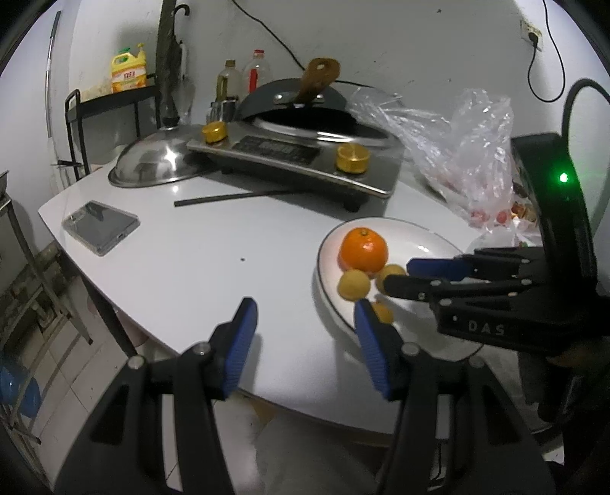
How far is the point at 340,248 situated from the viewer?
20.7 centimetres

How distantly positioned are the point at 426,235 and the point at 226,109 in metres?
0.591

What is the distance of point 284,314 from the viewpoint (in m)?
0.179

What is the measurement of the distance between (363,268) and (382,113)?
13.91 inches

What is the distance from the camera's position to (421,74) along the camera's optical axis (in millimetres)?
465

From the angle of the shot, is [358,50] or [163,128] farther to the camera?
[358,50]

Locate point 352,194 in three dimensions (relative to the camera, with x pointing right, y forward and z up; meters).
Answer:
(0.060, 0.277, 0.064)

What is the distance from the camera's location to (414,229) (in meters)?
0.247

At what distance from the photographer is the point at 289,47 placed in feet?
1.746

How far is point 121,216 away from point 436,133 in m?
0.594

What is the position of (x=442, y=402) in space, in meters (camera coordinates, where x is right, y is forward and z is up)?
(0.103, 0.121, -0.116)

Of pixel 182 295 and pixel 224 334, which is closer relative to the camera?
pixel 224 334

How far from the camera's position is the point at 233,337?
3.40 inches

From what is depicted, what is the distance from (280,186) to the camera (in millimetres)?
354

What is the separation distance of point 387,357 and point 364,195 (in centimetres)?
24.8

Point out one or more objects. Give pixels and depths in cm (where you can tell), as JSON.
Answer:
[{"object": "stove", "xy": [297, 156], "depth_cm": 28.0}, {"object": "plate", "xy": [419, 236], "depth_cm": 24.4}, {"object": "dark stick", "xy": [233, 197], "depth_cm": 31.3}, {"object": "steel lid", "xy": [160, 160], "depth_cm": 37.7}, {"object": "phone", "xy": [101, 227]}]

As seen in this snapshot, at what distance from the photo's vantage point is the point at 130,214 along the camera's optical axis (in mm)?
248

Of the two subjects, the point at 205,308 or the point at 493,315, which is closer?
the point at 493,315
